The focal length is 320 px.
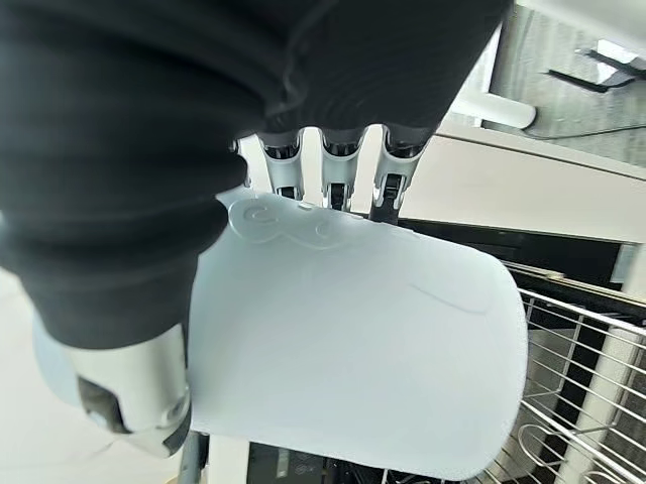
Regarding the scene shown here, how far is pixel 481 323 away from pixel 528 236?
1.249ft

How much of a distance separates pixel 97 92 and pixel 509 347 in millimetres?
117

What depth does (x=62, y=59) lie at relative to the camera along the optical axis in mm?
37

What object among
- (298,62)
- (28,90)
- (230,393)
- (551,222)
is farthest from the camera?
(551,222)

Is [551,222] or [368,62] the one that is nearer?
[368,62]

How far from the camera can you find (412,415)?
95mm

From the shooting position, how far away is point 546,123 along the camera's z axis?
94.2 centimetres

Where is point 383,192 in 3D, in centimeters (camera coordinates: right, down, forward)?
(3.5, -3.1, 14.9)

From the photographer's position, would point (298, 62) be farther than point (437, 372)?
No

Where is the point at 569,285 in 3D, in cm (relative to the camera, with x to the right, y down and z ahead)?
(24.2, 2.5, 29.5)

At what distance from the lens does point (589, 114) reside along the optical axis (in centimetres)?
84.3

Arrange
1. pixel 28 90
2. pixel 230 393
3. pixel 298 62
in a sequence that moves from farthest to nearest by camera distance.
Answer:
pixel 230 393
pixel 298 62
pixel 28 90

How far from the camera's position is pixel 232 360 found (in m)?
0.090

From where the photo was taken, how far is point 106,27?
36mm

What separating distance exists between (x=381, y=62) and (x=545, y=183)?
1.378ft

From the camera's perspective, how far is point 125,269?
5.2cm

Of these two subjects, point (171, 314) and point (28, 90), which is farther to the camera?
point (171, 314)

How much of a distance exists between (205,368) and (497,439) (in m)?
0.091

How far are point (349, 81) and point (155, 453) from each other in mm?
102

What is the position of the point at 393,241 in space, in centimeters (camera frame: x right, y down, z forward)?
(2.8, -0.6, 10.4)

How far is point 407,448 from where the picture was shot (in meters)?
0.096

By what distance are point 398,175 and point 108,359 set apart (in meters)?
0.117

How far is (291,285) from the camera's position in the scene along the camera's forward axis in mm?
90
